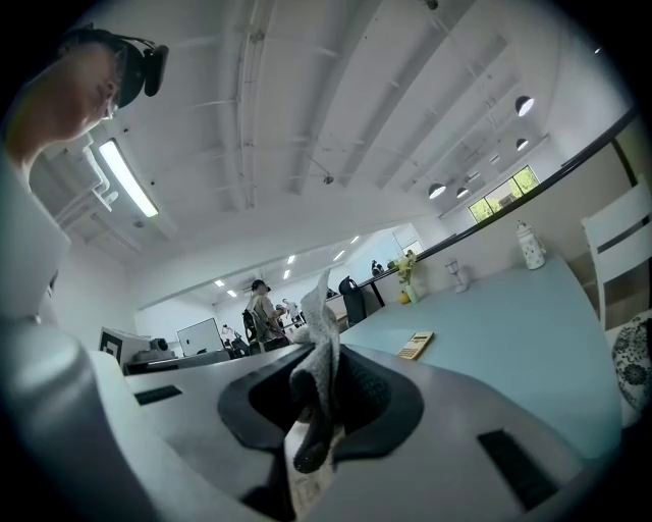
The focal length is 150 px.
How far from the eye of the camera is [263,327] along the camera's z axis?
1.766m

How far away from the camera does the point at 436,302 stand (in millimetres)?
707

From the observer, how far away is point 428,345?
0.407 meters

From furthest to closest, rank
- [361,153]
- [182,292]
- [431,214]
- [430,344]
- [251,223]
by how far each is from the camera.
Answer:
[431,214]
[361,153]
[251,223]
[182,292]
[430,344]

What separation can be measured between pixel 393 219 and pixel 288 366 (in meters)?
4.868

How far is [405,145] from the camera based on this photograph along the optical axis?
331.4 cm

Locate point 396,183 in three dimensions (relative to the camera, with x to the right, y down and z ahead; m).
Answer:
(2.393, -2.784, 4.590)

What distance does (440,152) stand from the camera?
3.446 meters

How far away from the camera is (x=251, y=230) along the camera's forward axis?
2.776 metres

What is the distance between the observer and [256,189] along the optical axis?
2.589 m

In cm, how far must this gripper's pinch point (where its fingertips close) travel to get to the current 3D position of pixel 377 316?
108.1

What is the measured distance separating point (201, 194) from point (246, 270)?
1.608 m

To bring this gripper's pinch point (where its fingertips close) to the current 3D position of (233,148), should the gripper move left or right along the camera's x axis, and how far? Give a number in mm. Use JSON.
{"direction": "left", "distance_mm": 1274}

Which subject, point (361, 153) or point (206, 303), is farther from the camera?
point (206, 303)

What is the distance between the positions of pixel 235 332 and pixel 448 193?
31.861ft

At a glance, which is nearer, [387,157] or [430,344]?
[430,344]

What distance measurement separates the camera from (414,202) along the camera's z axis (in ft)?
16.374

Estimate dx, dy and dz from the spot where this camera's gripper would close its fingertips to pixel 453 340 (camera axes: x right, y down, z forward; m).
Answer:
(0.384, 0.167, 0.245)

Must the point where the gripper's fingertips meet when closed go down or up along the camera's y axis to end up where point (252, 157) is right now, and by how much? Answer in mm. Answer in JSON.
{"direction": "up", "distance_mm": 1681}

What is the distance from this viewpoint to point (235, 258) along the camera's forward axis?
2.534 meters

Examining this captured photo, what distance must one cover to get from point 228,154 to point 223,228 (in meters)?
1.403

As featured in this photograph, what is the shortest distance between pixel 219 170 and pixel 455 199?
24.007 feet

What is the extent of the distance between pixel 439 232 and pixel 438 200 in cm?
150.6

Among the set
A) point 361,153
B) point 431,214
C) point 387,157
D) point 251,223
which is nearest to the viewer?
point 251,223

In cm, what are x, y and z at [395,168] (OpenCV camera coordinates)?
(205.7, -285.0, 389.1)

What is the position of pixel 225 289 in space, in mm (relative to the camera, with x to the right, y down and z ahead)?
(-3751, 888, 5145)

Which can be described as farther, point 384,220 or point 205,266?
point 384,220
